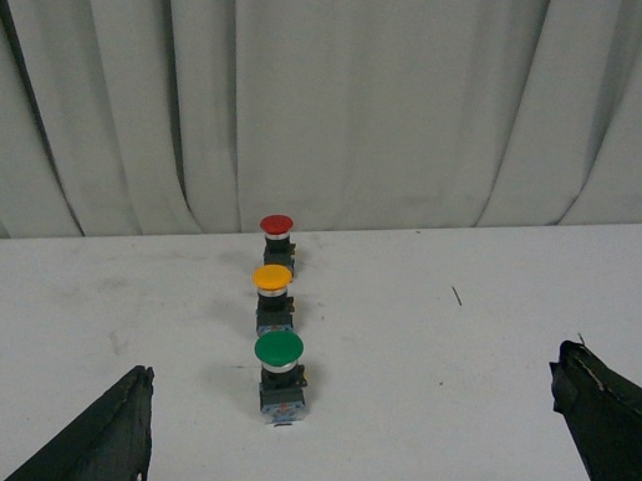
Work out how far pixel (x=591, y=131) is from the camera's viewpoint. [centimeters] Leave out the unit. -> 63.6
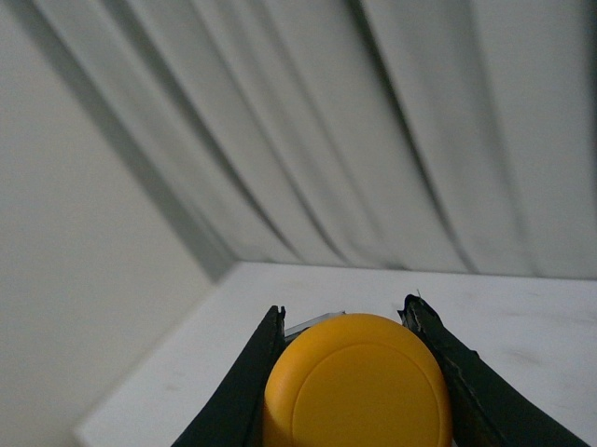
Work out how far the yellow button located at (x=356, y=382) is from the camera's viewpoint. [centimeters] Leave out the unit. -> 7.0
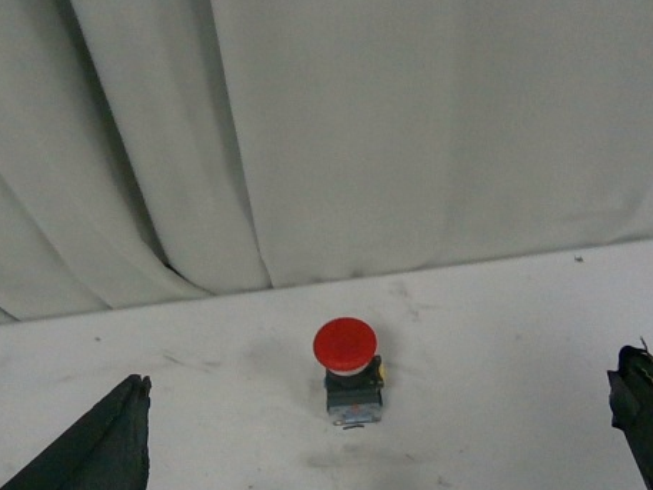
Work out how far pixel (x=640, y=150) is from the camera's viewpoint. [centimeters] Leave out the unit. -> 37.9
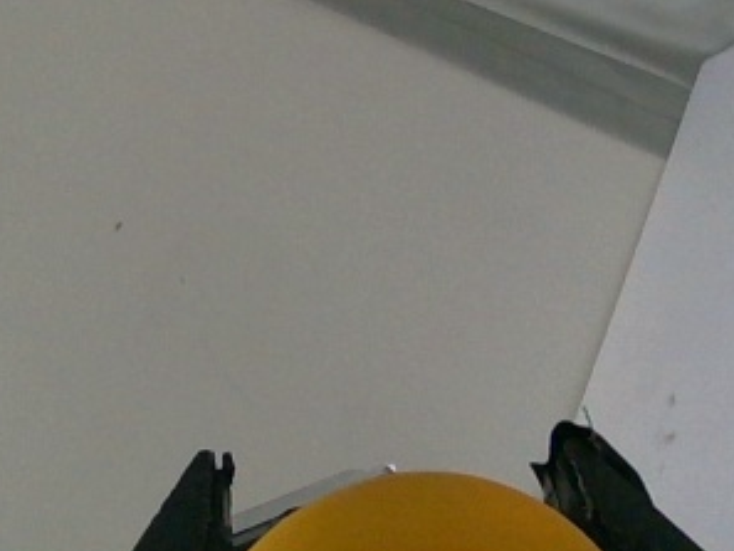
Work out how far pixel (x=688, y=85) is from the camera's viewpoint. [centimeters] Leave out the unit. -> 88.8
